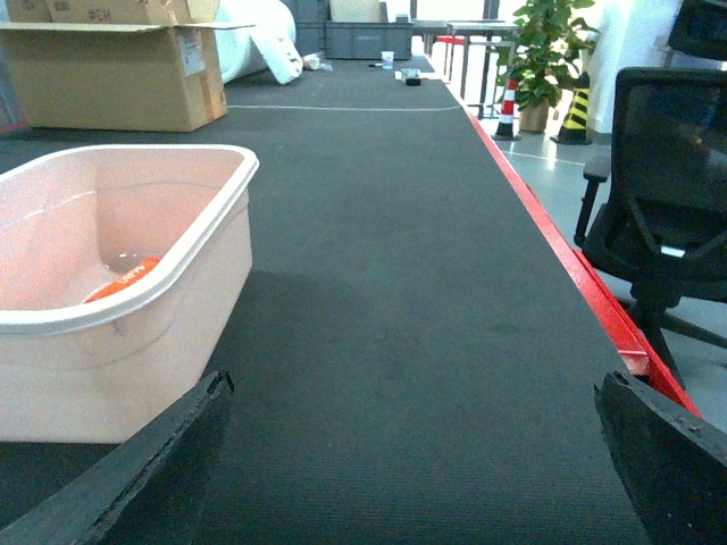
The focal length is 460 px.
Depth-wise, how much farther is point (x=340, y=263) than point (x=81, y=311)? Measure in millimeters.

355

Find the difference in distance from the camera, point (x=114, y=271) versus point (x=48, y=250). Measure in millimeters.

82

Determine whether point (x=618, y=97) or point (x=465, y=413) is closer to the camera.

point (x=465, y=413)

what depth is point (x=101, y=133) at
Measure in millimeters.

1193

What is the direct line distance between point (x=465, y=413) and point (x=114, y=271)? Measure in millimeters.

441

